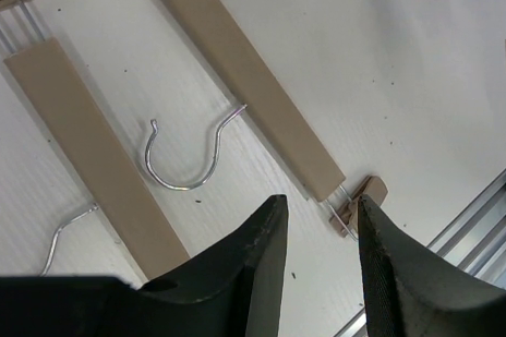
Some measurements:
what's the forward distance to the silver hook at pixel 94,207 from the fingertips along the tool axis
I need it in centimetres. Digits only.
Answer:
5.5
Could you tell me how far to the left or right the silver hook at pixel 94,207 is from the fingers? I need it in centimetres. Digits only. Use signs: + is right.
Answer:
-13.5
